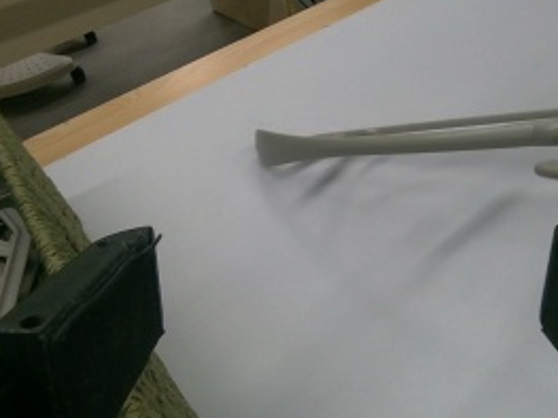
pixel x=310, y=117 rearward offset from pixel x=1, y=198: 8.4 centimeters
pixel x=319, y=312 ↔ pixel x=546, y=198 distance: 17.4 centimeters
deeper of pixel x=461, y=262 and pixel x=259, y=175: pixel x=259, y=175
